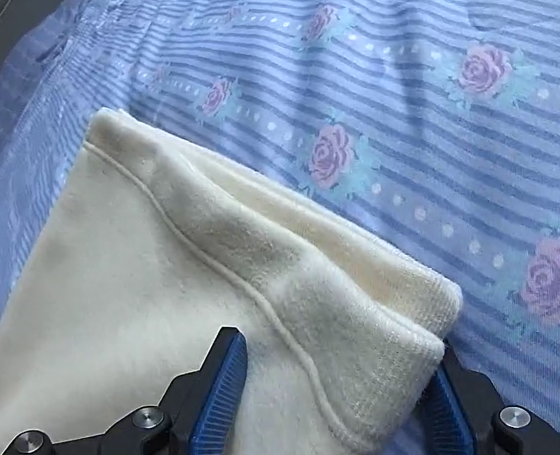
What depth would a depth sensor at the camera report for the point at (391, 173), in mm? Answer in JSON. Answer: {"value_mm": 119}
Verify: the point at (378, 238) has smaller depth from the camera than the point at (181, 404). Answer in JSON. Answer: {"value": false}
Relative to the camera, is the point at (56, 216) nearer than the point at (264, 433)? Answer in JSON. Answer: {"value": false}
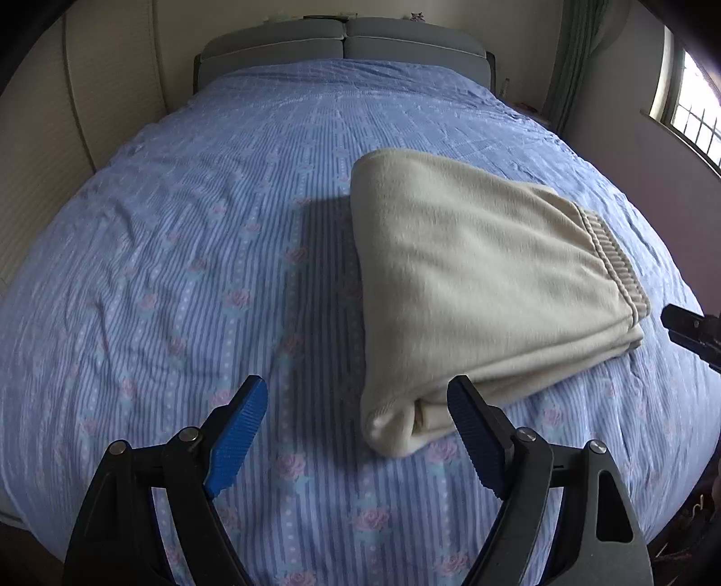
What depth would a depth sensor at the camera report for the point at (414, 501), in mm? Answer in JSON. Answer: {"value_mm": 141}
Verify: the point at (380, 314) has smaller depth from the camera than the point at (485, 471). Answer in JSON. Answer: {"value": false}
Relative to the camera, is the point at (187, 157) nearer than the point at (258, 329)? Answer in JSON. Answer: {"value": false}
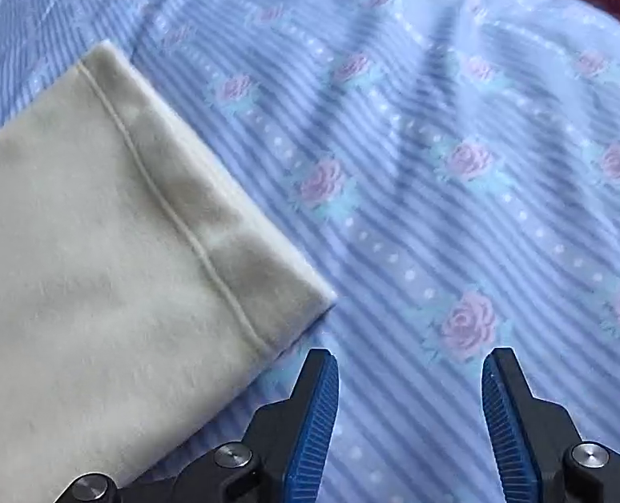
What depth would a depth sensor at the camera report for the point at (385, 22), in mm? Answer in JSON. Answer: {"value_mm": 246}
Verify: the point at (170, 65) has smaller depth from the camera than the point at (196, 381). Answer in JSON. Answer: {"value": false}
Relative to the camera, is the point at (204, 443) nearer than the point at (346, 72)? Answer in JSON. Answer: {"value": true}
